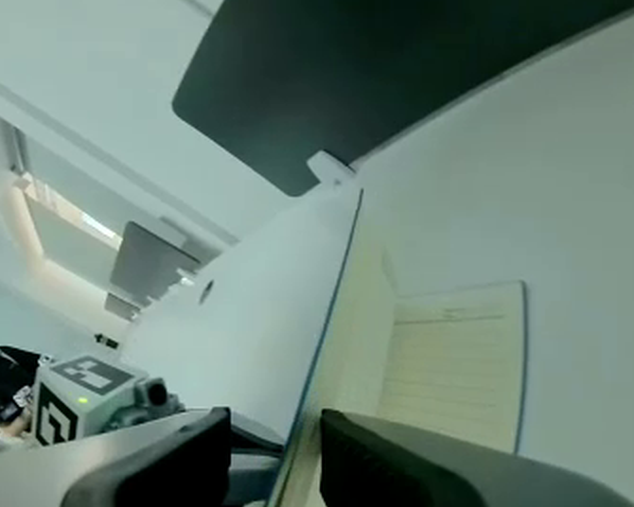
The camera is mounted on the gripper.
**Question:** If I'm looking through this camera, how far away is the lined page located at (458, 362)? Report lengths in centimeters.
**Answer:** Somewhere near 17.8 centimeters.

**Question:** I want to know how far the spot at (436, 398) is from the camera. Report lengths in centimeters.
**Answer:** The camera is 17.5 centimeters from the spot at (436, 398).

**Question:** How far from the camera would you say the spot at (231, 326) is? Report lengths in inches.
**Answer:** Somewhere near 18.0 inches.

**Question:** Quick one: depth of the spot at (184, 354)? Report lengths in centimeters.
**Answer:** 56.0 centimeters or so.

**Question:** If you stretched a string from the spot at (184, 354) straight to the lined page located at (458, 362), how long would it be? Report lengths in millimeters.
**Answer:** Around 563 millimeters, point to point.

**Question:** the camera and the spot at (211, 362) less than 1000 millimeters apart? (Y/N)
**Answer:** Y

